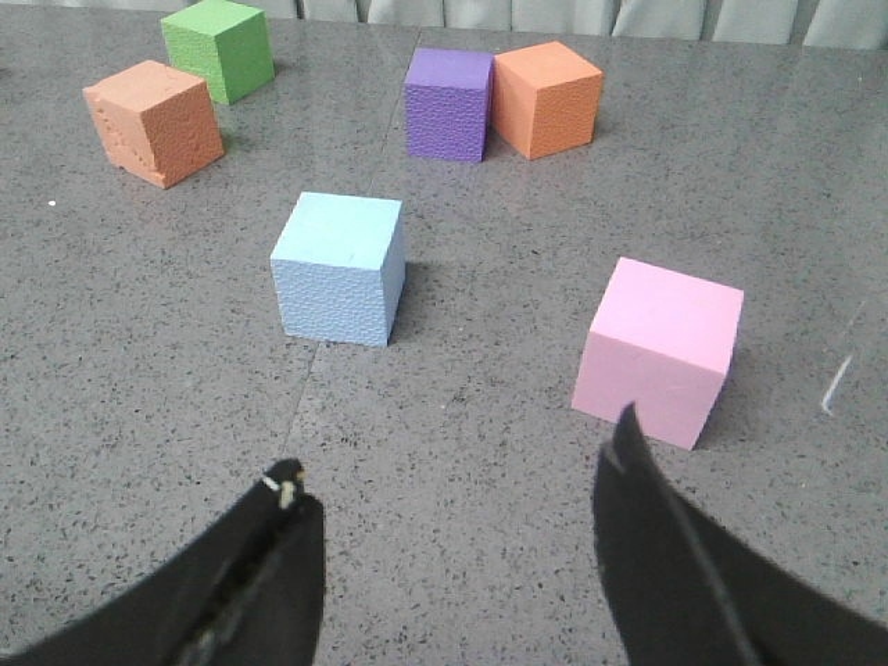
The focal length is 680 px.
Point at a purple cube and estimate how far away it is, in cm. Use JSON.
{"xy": [448, 82], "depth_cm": 49.6}
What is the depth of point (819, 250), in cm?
45.6
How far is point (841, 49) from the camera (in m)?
0.681
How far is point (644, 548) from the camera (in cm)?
9.0
